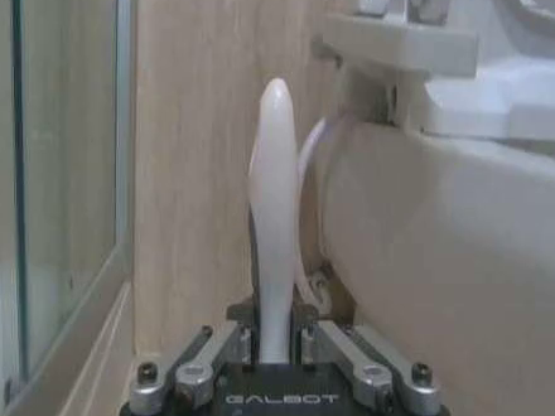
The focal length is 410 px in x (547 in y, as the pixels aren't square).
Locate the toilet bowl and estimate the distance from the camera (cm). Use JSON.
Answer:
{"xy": [505, 285], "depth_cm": 33.6}

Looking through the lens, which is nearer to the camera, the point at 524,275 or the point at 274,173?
the point at 274,173

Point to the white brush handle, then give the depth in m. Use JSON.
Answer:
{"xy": [275, 208], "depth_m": 0.176}

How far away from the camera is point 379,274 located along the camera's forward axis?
0.518 metres

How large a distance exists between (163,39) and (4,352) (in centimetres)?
53.4

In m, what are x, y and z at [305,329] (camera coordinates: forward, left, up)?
(0.168, -0.011, -0.037)

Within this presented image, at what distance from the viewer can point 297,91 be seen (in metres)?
0.809

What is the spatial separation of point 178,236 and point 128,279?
0.119m

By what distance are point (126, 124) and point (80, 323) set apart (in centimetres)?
33.7

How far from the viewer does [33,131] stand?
0.428 meters

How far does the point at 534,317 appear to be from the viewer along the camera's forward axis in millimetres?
314

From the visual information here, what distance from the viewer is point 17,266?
405 millimetres

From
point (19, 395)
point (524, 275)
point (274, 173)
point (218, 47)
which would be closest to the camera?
point (274, 173)

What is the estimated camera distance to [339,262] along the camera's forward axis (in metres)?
0.637

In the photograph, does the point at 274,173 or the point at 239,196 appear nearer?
the point at 274,173

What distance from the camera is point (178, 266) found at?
2.738 feet

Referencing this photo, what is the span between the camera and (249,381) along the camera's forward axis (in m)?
0.133

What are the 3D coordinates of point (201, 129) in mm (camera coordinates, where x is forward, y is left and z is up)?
(807, 155, 119)

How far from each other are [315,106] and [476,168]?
18.50 inches
